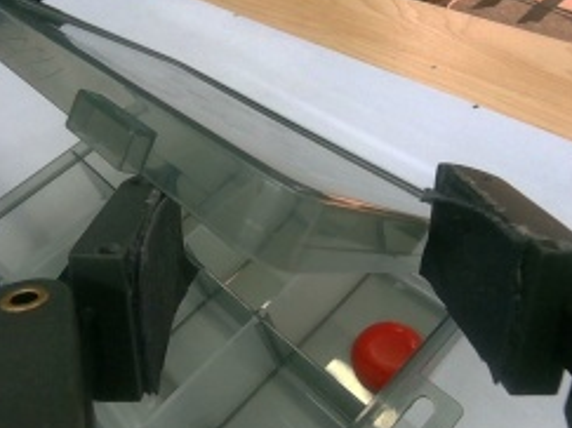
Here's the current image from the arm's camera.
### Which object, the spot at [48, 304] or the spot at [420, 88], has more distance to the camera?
The spot at [420, 88].

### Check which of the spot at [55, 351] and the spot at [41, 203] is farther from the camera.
The spot at [41, 203].

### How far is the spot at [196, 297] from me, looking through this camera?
234mm.

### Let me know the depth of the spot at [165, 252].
90mm.

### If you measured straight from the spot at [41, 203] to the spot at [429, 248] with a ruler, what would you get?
215mm.

